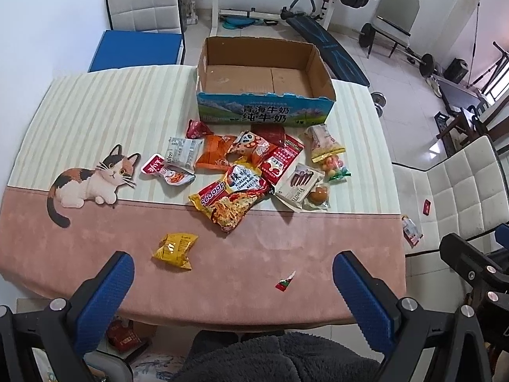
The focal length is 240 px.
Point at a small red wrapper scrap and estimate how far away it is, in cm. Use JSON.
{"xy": [285, 282], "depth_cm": 47.7}
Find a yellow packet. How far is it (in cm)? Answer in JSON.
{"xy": [175, 250], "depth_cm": 45.9}
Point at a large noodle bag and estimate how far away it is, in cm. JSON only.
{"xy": [231, 200], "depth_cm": 51.2}
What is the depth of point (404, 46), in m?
1.523
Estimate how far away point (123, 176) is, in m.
0.553
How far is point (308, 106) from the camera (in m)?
0.534
